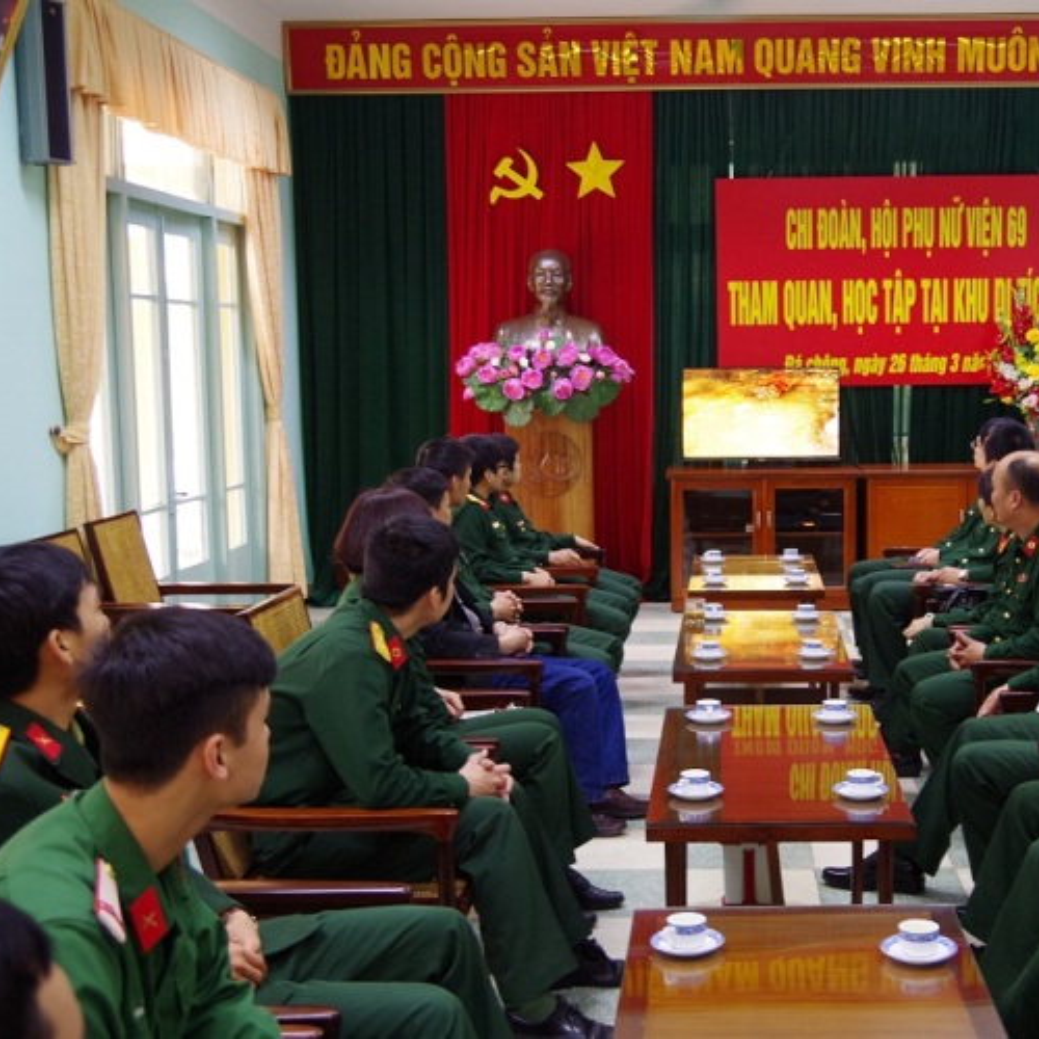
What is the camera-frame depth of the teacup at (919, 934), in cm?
275.8
